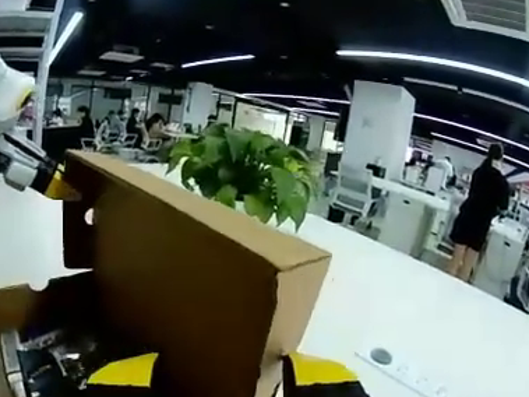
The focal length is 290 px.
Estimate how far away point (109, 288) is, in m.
0.313
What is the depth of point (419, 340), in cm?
42.5
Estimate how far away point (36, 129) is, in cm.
171.0
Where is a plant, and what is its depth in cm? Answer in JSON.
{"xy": [237, 164], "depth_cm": 60.5}
